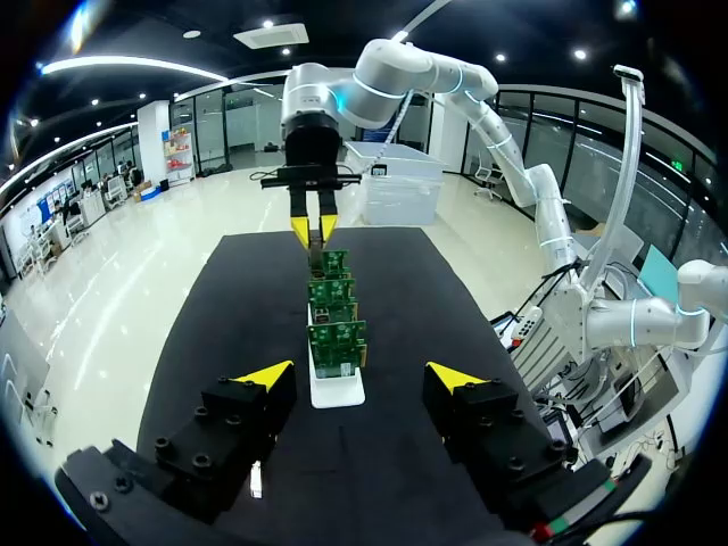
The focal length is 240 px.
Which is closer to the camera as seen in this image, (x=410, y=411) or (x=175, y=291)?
(x=410, y=411)

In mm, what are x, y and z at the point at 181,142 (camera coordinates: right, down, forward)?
(-4345, -3161, 3685)

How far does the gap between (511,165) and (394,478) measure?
31.27 inches

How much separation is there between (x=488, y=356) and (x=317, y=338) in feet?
1.09

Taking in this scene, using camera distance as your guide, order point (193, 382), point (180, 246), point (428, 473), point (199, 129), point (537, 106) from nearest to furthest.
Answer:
point (428, 473) → point (193, 382) → point (180, 246) → point (537, 106) → point (199, 129)

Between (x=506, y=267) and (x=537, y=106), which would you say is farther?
(x=537, y=106)

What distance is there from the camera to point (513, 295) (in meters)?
1.90

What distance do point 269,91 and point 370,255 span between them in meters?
5.72

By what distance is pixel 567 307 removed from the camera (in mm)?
499

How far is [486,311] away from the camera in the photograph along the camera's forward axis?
5.657ft

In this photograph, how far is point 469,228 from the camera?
3.00m

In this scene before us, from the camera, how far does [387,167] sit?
2.26m

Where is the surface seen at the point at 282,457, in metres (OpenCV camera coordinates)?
(-0.113, 0.244, 0.241)

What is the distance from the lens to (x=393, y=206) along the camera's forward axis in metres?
2.52

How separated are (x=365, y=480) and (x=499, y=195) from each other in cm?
554.0

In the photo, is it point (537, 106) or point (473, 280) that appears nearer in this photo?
point (473, 280)

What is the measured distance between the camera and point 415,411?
12.47 inches

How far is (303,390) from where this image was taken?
33.3cm

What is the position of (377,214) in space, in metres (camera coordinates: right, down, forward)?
(0.117, -0.679, 2.534)

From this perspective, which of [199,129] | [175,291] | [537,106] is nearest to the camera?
[175,291]

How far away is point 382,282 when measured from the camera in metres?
0.57

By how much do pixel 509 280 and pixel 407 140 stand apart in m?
4.25

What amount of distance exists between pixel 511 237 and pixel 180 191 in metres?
6.45
